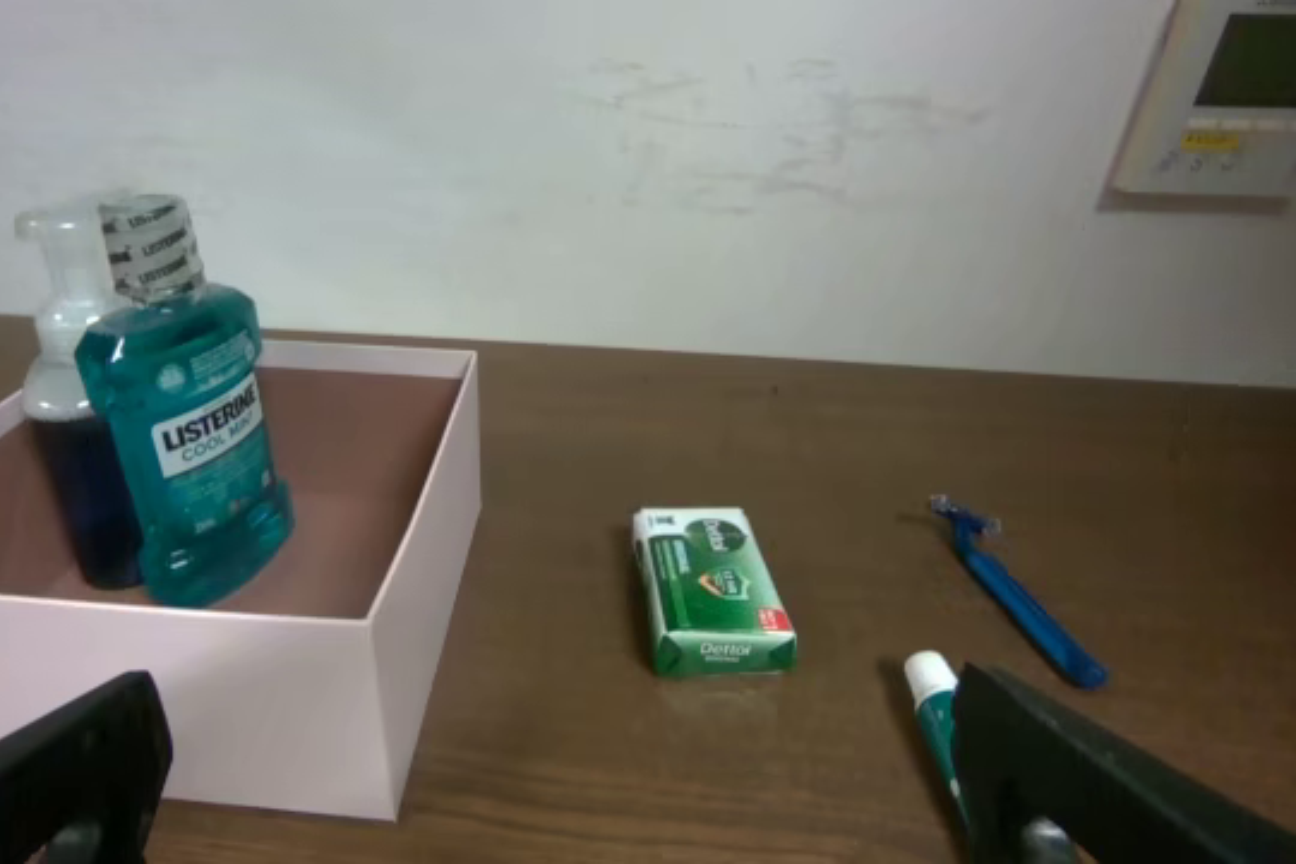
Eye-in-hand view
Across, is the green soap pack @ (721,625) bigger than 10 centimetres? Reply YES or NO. NO
